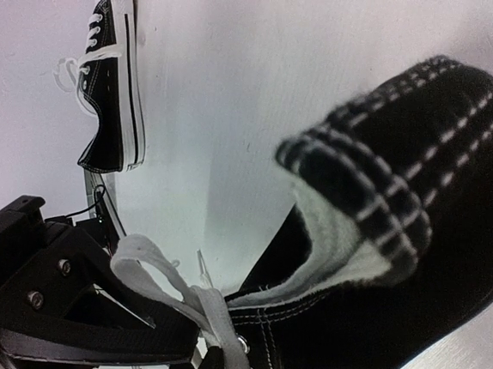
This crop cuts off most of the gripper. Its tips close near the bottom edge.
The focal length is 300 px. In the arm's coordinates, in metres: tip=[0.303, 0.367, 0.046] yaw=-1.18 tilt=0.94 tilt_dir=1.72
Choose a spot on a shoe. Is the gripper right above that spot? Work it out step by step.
Shoe: at (104, 75)
Going straight down, the gripper lands at: (256, 354)
Gap right in the image ≈ -0.267 m
Gap up in the image ≈ 0.138 m
Image right, in the arm's axes = (cos(yaw), sin(yaw)) = (cos(-1.18), sin(-1.18)) = (0.381, -0.925)
Image up, in the arm's axes = (-sin(yaw), cos(yaw)) = (0.925, 0.381)
Move = gap right · image right + gap up · image up = -0.267 · (0.381, -0.925) + 0.138 · (0.925, 0.381) = (0.026, 0.300) m
New position = tip + move = (0.303, 0.367) + (0.026, 0.300) = (0.329, 0.667) m
Distance to move = √(0.026² + 0.300²) = 0.301 m
Lined up (within 0.02 m)? 0.301 ≥ 0.02, so no
